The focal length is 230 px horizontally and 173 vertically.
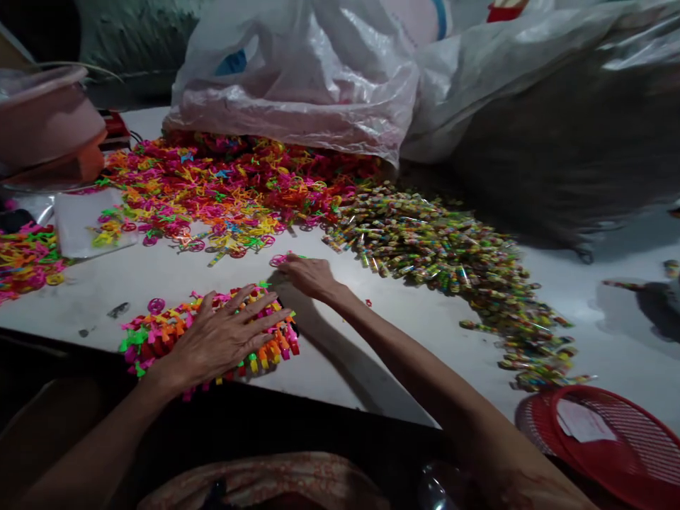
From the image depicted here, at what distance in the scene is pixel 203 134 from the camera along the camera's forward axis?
0.512 meters

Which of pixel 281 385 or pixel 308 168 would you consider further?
pixel 308 168

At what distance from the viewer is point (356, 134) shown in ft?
1.586

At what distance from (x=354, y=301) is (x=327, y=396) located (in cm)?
18.4

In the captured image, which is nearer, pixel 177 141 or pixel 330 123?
pixel 330 123

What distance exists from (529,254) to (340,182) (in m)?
0.454

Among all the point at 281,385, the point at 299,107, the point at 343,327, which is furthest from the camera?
the point at 299,107

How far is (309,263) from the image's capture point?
362 mm

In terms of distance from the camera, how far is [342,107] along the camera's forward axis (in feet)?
1.508

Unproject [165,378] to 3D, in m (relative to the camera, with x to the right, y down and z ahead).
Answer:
(-0.160, 0.158, 0.174)

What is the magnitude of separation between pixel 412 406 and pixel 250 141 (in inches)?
30.10

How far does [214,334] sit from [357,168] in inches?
22.16

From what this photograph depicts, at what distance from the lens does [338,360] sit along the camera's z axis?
364 millimetres

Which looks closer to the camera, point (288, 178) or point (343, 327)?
point (343, 327)

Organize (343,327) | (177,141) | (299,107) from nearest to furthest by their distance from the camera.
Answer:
(343,327) → (299,107) → (177,141)

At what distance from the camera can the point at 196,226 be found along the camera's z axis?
44.0 centimetres

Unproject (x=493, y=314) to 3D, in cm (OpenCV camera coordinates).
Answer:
(24.7, 13.6, 49.3)

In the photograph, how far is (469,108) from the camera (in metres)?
0.493

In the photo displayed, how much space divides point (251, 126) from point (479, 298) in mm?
639

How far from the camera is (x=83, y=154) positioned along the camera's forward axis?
1.225 ft

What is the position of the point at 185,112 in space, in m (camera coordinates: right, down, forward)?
(-0.367, -0.469, 0.468)

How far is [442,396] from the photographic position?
28.3cm

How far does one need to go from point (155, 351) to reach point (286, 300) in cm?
22.0
